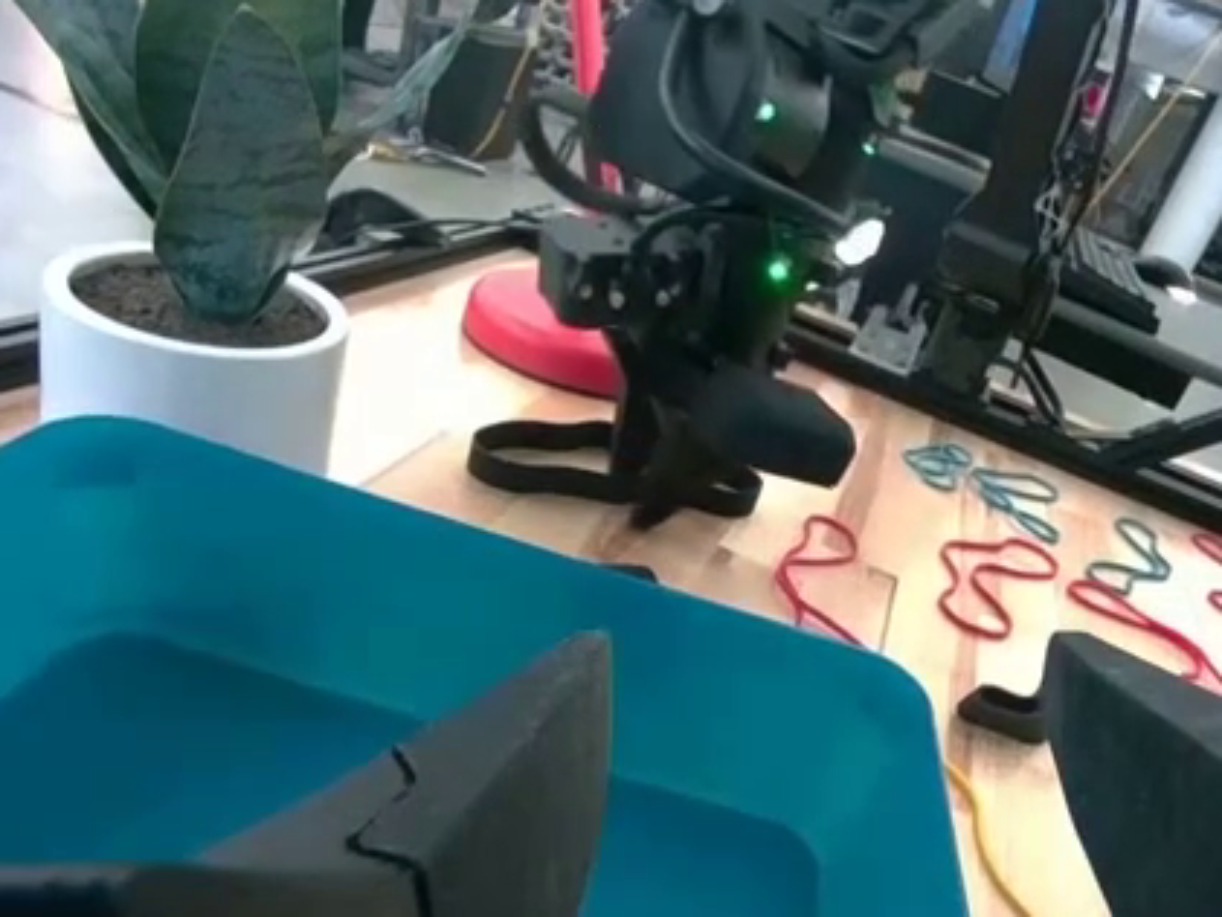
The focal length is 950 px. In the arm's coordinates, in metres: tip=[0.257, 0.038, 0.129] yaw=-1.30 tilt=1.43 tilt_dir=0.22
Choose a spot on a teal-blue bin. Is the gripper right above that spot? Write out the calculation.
Teal-blue bin: at (143, 628)
Spot straight below the gripper: below the picture
Gap right in the picture ≈ -0.150 m
Gap up in the picture ≈ 0.139 m
Picture right, in the arm's axes = (cos(yaw), sin(yaw)) = (cos(-1.30), sin(-1.30)) = (0.267, -0.964)
Picture up, in the arm's axes = (-sin(yaw), cos(yaw)) = (0.964, 0.267)
Move = gap right × picture right + gap up × picture up = -0.150 × (0.267, -0.964) + 0.139 × (0.964, 0.267) = (0.094, 0.182) m
New position = tip + move = (0.257, 0.038) + (0.094, 0.182) = (0.351, 0.220) m
Distance to move = √(0.094² + 0.182²) = 0.205 m
Lined up (within 0.02 m)? 0.205 ≥ 0.02, so no
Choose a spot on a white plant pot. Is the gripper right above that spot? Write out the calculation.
White plant pot: at (248, 396)
Spot straight below the gripper: below the picture
Gap right in the picture ≈ -0.141 m
Gap up in the picture ≈ 0.174 m
Picture right, in the arm's axes = (cos(yaw), sin(yaw)) = (cos(-1.30), sin(-1.30)) = (0.267, -0.964)
Picture up, in the arm's axes = (-sin(yaw), cos(yaw)) = (0.964, 0.267)
Move = gap right × picture right + gap up × picture up = -0.141 × (0.267, -0.964) + 0.174 × (0.964, 0.267) = (0.130, 0.182) m
New position = tip + move = (0.257, 0.038) + (0.130, 0.182) = (0.387, 0.220) m
Distance to move = √(0.130² + 0.182²) = 0.224 m
Lined up (within 0.02 m)? 0.224 ≥ 0.02, so no
